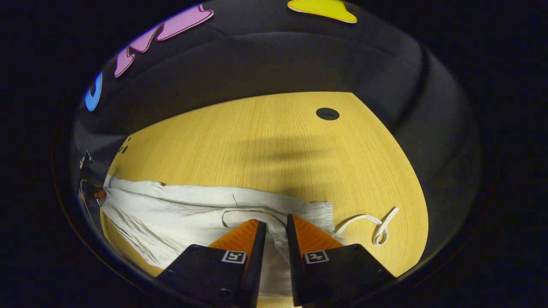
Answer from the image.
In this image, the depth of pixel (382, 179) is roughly 17.4 cm.
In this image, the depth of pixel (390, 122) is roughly 36.8 cm.
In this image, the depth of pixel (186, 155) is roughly 25.4 cm.
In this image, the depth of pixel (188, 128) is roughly 32.2 cm.
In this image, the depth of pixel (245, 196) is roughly 17.5 cm.
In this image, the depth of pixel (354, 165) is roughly 19.8 cm.
